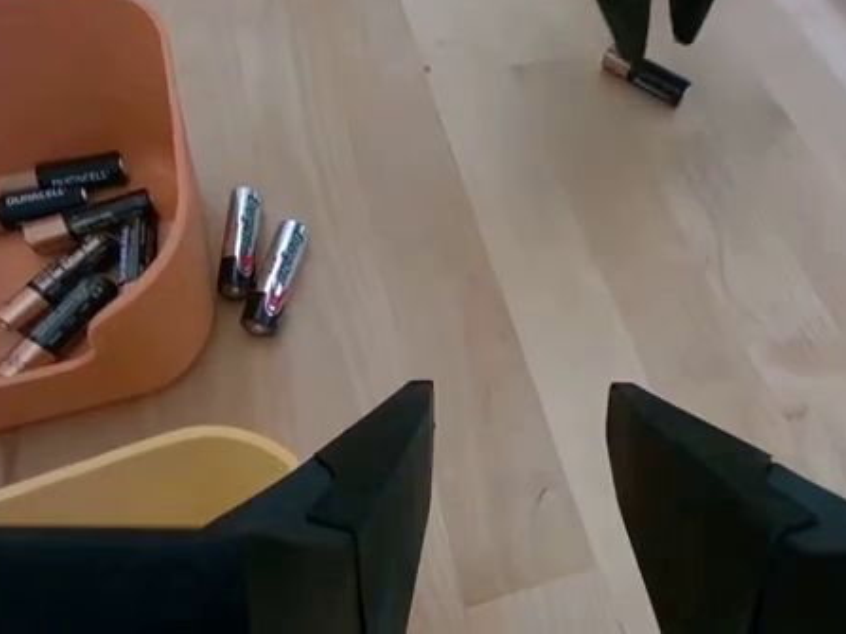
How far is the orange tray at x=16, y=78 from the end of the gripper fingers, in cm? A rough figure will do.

Approximately 25 centimeters

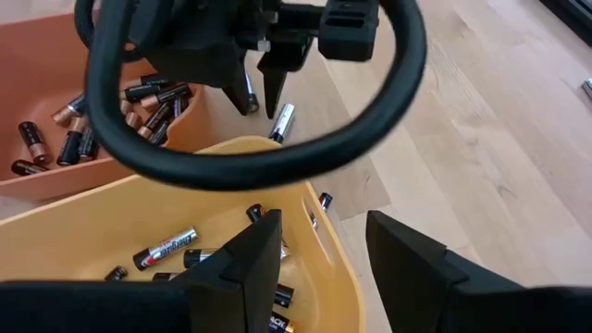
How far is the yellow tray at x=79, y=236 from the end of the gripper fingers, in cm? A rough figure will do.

Approximately 19 centimeters

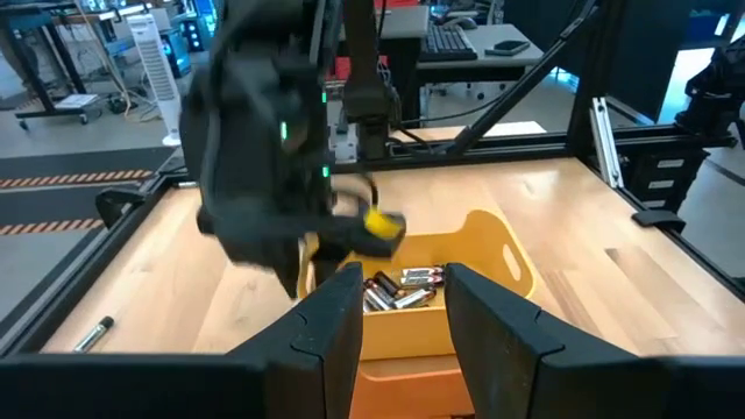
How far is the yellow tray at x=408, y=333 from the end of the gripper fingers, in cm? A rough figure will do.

Approximately 22 centimeters

